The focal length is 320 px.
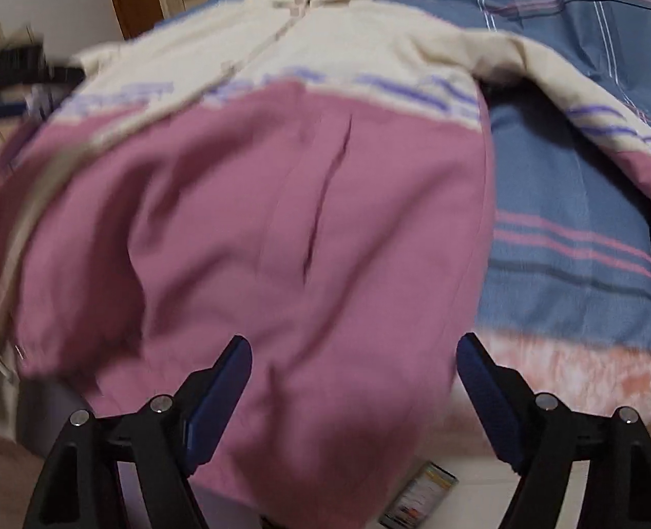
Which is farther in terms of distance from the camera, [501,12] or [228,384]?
[501,12]

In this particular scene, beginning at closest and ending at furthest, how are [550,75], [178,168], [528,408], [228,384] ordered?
[528,408] < [228,384] < [178,168] < [550,75]

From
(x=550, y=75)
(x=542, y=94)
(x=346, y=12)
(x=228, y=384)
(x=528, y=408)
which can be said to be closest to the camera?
(x=528, y=408)

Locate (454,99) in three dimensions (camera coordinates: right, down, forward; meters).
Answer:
(0.085, -0.112, 0.179)

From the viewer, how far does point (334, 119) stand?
0.537 ft

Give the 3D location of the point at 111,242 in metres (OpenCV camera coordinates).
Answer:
(-0.108, -0.010, 0.132)

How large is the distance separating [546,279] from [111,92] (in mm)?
426

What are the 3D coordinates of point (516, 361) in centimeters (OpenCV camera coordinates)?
(9.8, 5.2, 13.6)

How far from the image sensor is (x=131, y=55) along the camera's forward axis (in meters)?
0.296

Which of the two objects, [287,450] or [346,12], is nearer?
[287,450]

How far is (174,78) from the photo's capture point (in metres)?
0.237

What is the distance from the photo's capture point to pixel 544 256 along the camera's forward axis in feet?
0.485

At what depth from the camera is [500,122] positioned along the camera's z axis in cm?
19.7

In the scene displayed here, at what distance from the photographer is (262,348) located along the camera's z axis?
13.1 cm

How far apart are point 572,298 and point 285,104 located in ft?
0.657

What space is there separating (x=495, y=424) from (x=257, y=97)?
0.190 meters

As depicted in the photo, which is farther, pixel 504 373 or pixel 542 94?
pixel 542 94

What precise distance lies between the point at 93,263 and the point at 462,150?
7.75 inches

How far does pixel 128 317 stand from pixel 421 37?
31.7cm

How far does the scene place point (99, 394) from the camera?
14.4 centimetres

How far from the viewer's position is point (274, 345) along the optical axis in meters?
0.130

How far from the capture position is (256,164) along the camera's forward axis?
14.6 centimetres

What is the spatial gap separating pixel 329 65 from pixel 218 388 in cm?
23.8
